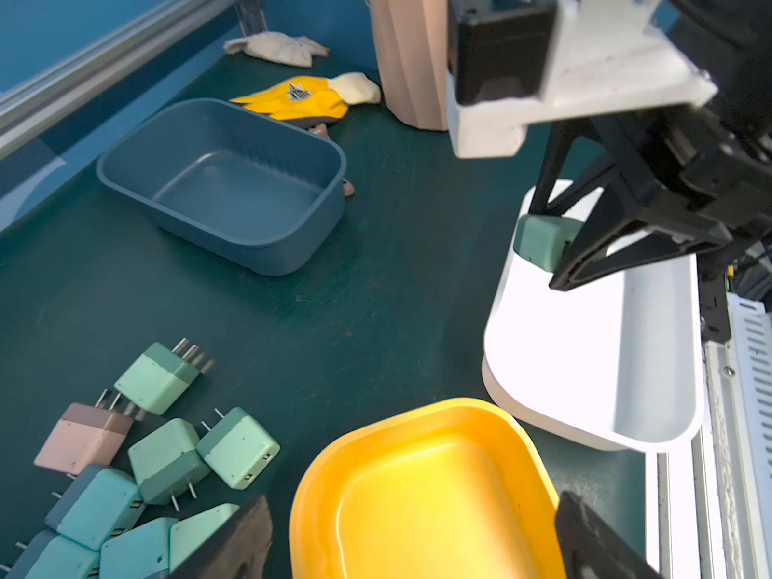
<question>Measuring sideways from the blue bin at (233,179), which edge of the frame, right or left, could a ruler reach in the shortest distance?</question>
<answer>Left</answer>
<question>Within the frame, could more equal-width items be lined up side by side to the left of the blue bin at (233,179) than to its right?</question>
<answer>No</answer>
